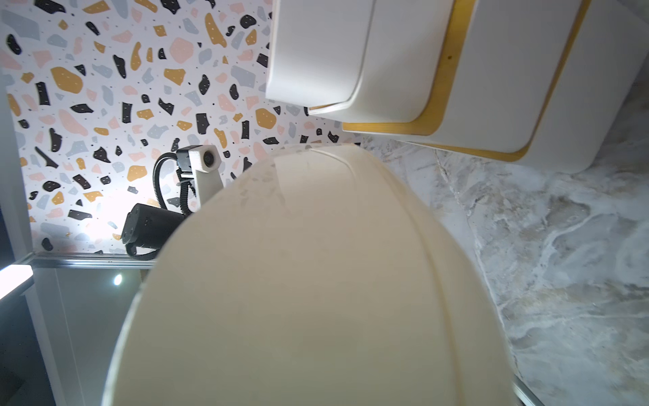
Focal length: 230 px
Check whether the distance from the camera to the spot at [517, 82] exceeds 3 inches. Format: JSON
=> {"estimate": true}
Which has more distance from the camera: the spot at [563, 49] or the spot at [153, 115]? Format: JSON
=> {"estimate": "spot at [153, 115]"}
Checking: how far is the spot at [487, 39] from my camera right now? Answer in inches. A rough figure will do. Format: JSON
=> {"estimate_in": 6}
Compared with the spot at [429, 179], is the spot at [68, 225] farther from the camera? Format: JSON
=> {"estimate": true}
